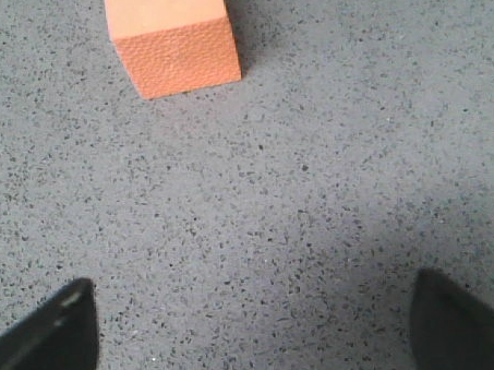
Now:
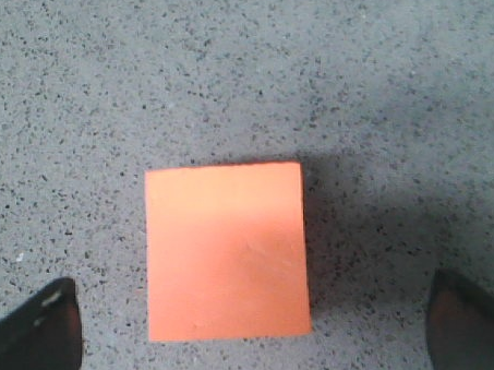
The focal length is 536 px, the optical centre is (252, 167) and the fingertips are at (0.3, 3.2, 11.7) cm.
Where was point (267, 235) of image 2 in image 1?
out of view
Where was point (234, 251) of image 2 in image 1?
out of view
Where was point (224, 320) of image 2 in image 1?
[161, 18]
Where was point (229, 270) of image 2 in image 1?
out of view
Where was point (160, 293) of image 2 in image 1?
[115, 11]
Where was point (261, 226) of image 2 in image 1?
out of view
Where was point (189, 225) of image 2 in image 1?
out of view
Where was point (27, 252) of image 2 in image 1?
[22, 69]
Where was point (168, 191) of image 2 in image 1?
out of view
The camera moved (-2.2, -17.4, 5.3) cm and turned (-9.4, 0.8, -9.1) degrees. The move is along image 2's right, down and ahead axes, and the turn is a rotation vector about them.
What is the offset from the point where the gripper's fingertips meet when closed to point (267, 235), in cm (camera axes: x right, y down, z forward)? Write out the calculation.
Same point in image 1: out of view, so can't triangulate
Estimated depth ≈ 19.9 cm
Right of the camera = (x − centre x) × depth / focal length = (267 − 252) × 19.9 / 536 = 0.6 cm
Down from the camera = (y − centre y) × depth / focal length = (235 − 167) × 19.9 / 536 = 2.5 cm
From the fingertips = (right, down, depth) − fingertips = (0.6, 2.5, 19.9) − (0.3, 3.2, 11.7) = (0.3, -0.7, 8.2) cm
Would closing now pinch that exact spot? no
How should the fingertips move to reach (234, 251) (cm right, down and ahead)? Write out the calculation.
Same point in image 1: out of view, so can't triangulate
Estimated depth ≈ 19.8 cm
Right of the camera = (x − centre x) × depth / focal length = (234 − 252) × 19.8 / 536 = -0.7 cm
Down from the camera = (y − centre y) × depth / focal length = (251 − 167) × 19.8 / 536 = 3.1 cm
From the fingertips = (right, down, depth) − fingertips = (-0.7, 3.1, 19.8) − (0.3, 3.2, 11.7) = (-1.0, -0.1, 8.1) cm
Would closing now pinch that exact spot? no
